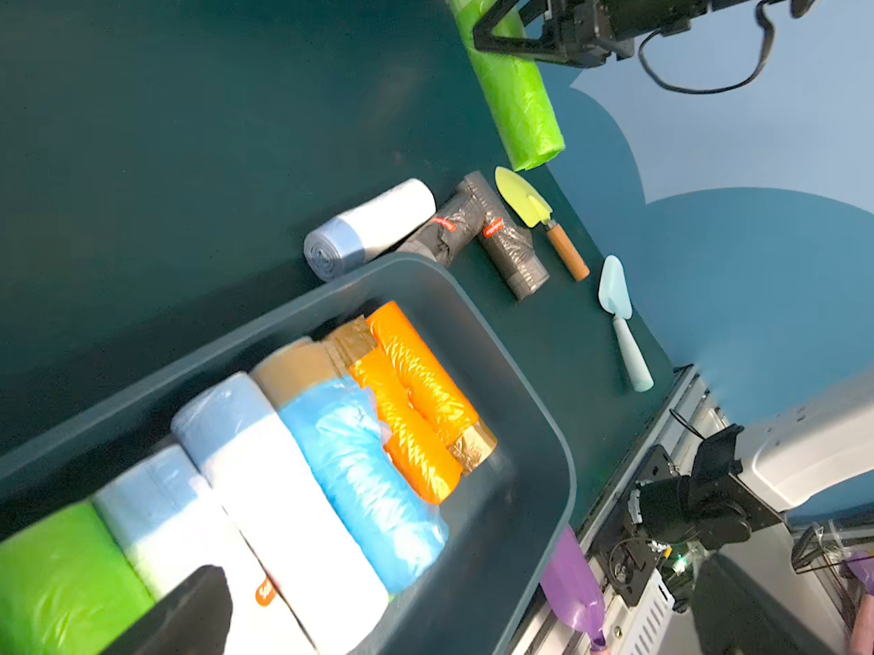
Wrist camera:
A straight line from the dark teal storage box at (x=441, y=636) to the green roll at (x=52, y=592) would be 23.1 centimeters long.
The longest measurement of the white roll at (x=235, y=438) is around 14.4 centimeters.
